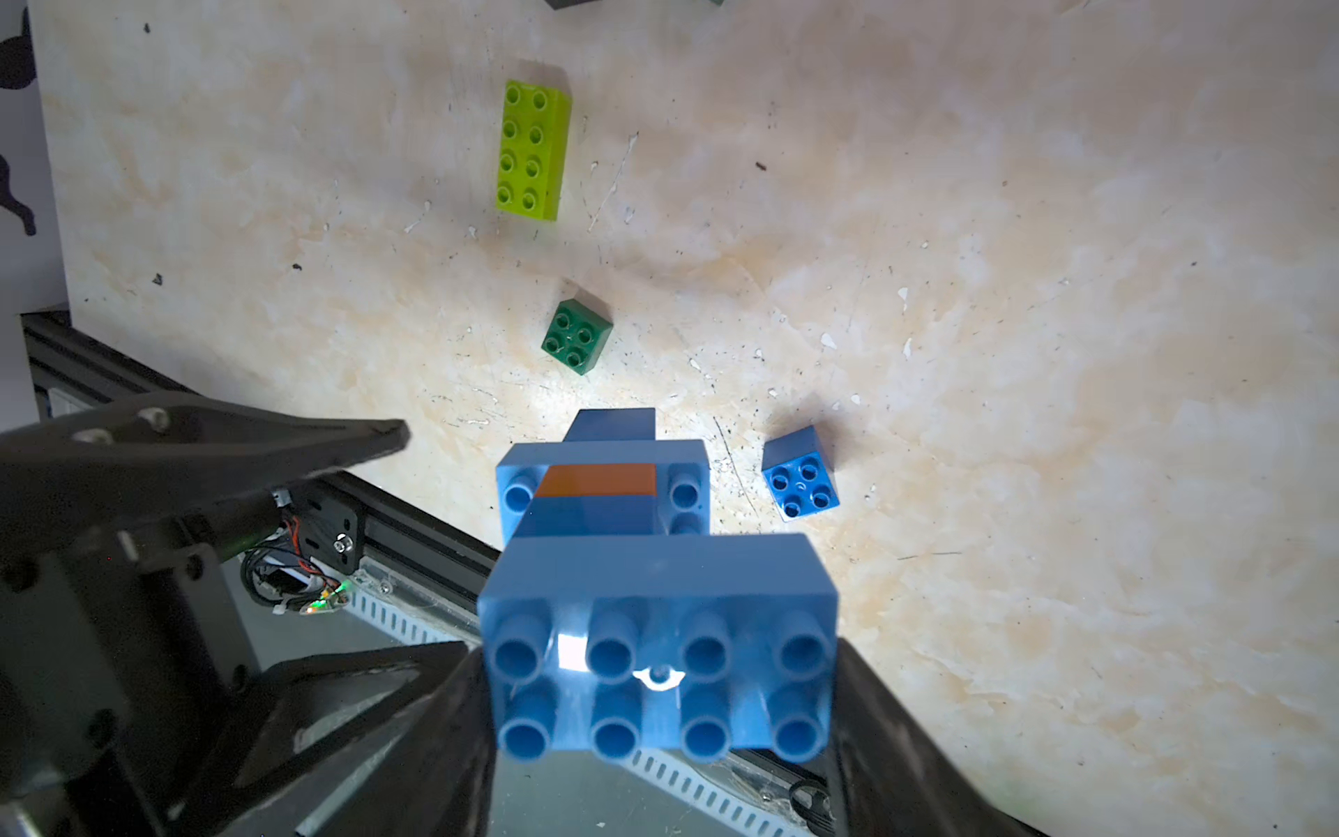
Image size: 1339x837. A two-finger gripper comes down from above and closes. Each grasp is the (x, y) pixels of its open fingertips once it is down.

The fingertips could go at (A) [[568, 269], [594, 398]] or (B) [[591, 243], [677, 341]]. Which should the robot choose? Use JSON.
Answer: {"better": "A", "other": "misses"}

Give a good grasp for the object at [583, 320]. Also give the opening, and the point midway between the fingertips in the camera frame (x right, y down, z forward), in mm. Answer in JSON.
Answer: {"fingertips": [[547, 311], [617, 360]], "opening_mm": 54, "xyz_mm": [-46, -40, 299]}

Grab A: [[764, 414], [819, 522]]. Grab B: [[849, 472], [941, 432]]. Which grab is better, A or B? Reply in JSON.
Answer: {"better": "A", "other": "misses"}

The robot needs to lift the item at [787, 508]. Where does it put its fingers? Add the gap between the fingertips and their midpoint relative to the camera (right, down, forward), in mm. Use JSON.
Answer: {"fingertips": [[755, 481], [847, 451]], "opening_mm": 55, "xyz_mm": [86, 35, 277]}

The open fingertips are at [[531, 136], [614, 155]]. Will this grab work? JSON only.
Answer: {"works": false, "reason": "finger_hits_object"}

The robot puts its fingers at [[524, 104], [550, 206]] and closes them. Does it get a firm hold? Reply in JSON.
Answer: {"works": false, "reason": "too_narrow"}

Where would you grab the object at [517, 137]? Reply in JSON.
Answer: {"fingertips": [[515, 234], [552, 63]]}

